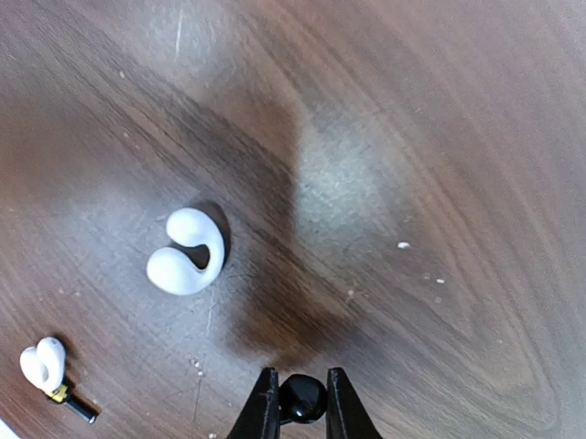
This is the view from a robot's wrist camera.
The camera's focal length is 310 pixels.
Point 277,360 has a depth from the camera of 10.9cm.
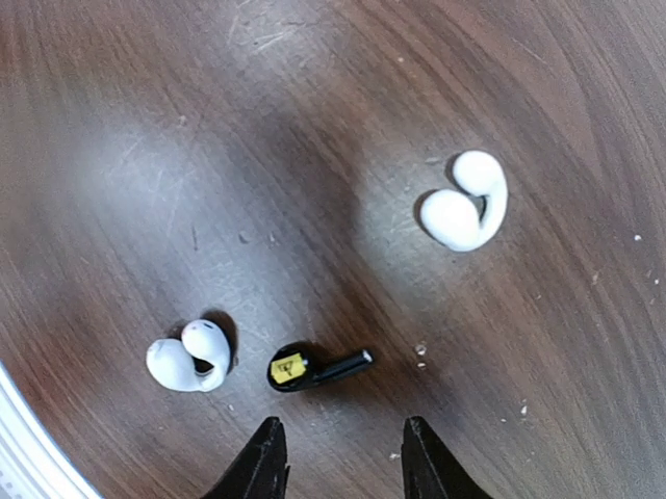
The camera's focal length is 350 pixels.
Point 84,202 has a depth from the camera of 10.6cm.
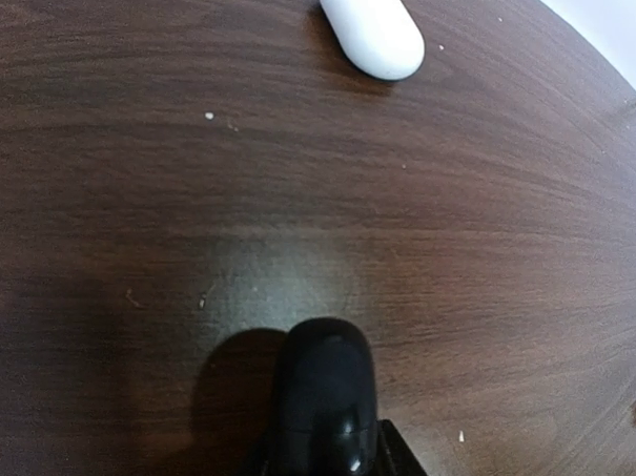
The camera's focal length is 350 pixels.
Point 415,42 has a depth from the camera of 13.5cm.
